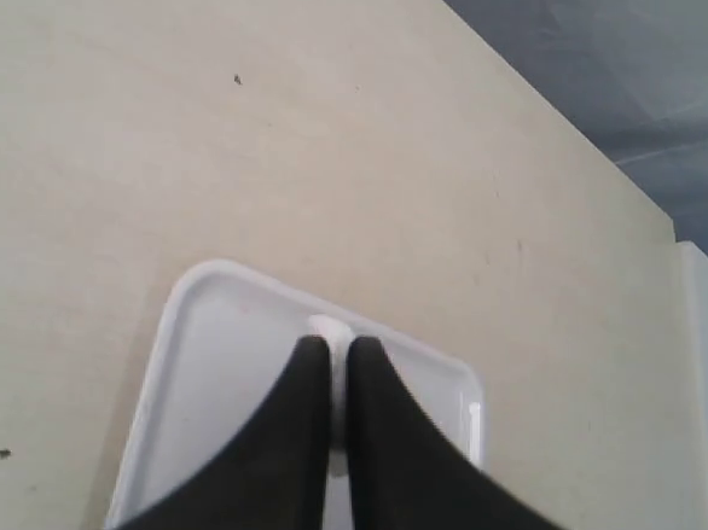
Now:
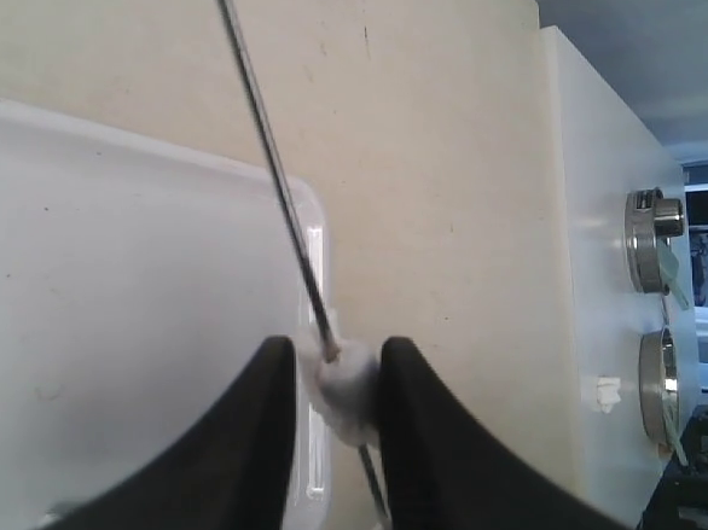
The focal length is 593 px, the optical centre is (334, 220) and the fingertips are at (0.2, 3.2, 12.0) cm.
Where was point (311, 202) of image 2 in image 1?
[472, 383]
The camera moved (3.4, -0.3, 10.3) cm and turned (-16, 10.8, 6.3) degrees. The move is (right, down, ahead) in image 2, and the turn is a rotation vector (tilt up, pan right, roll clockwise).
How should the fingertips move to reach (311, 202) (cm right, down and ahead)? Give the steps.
In image 1: (472, 383)
Lens distortion: small
Corrected for the turn = (472, 383) rotated by (16, -10.8, -6.3) degrees = (362, 202)
Disparity in x = 362 - 311 = 51 px
Pixels from centre = 362 - 334 = 28 px
Depth = (focal length * move right - pixels from centre * move ahead) / disparity = (593 * 3.4 - 28 * 10.3) / 51 = (2016.2 - 288.4) / 51 = 1727.8 / 51 = 33.9 cm
Right of the camera = (x - centre x) * depth / focal length = (311 - 334) * 33.9 / 593 = -1.3 cm
Down from the camera = (y - centre y) * depth / focal length = (202 - 220) * 33.9 / 593 = -1.0 cm
From the fingertips = (right, down, depth) - fingertips = (-1.3, -1.0, 33.9) - (0.2, 3.2, 12.0) = (-1.5, -4.2, 21.9) cm
Would closing now pinch that exact spot? no
